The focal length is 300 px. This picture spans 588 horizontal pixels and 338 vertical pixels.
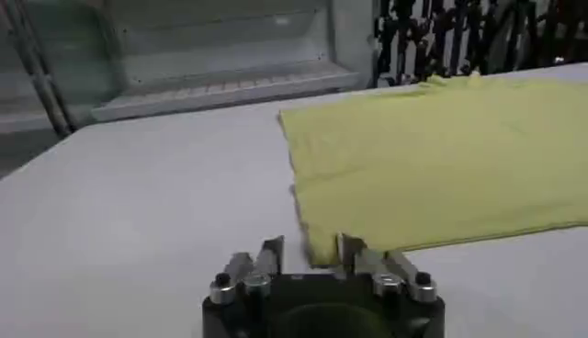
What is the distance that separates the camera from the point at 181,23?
4.025 feet

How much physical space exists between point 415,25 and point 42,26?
3.986 feet

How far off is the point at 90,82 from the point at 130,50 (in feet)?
0.922

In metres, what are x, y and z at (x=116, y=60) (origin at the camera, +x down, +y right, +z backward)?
(-0.461, -0.732, -1.232)

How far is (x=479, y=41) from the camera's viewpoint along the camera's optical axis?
1338 millimetres

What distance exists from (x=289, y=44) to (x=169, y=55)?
1.694 ft

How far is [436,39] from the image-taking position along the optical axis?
4.008 feet

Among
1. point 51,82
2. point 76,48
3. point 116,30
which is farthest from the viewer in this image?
point 116,30

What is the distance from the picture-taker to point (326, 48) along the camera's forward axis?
4.509 ft

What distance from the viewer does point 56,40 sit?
2.904ft

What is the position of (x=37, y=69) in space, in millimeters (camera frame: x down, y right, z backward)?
(-279, -694, -811)

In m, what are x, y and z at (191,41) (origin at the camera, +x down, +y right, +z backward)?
(-0.549, -0.434, -1.265)

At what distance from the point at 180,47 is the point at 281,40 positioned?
429mm

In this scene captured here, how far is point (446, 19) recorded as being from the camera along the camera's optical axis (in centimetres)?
119.7

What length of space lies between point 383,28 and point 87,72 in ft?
3.654

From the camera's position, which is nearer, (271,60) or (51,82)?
(51,82)

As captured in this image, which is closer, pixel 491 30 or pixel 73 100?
pixel 73 100

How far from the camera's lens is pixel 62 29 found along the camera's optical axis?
3.047 feet

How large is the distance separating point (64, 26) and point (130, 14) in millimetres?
296

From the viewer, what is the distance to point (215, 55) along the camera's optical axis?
130.5 centimetres

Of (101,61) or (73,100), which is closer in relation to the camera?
(73,100)

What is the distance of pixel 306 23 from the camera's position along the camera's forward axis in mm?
1317

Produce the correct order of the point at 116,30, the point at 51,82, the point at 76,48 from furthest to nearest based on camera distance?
the point at 116,30, the point at 76,48, the point at 51,82
